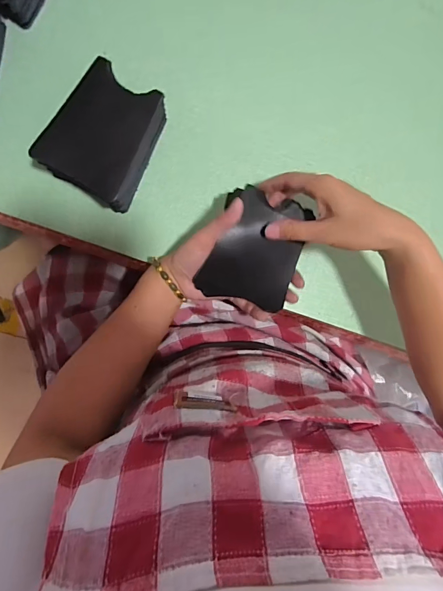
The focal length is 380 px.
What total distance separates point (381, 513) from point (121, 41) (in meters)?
0.535

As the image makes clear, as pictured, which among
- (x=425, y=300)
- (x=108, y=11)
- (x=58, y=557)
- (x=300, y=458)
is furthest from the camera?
(x=108, y=11)

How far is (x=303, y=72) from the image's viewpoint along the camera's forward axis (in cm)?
47.6

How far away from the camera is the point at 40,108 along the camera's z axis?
1.435ft

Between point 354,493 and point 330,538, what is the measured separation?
0.028m

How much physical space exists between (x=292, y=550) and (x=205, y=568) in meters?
0.043

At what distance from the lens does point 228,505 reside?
196mm

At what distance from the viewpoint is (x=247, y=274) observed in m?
0.413

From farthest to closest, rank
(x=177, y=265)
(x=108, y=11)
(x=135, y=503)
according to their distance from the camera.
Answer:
(x=108, y=11)
(x=177, y=265)
(x=135, y=503)

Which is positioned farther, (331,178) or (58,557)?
(331,178)

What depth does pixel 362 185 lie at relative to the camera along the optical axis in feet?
1.556

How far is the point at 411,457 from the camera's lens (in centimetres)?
22.3

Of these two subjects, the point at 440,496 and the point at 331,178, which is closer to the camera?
the point at 440,496

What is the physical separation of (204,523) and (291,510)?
4.7 cm

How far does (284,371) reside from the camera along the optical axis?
0.362m

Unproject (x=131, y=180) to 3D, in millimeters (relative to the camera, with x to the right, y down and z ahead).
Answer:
(-100, -128, 418)

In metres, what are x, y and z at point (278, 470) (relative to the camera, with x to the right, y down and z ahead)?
(0.033, 0.103, 0.222)

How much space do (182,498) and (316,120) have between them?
1.473ft

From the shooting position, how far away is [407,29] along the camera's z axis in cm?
47.8

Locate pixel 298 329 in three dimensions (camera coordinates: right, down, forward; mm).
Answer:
(97, 43, 474)

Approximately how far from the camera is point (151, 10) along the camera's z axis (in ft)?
1.526

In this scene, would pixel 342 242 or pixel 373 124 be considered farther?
pixel 373 124

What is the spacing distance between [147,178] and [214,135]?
3.82 inches
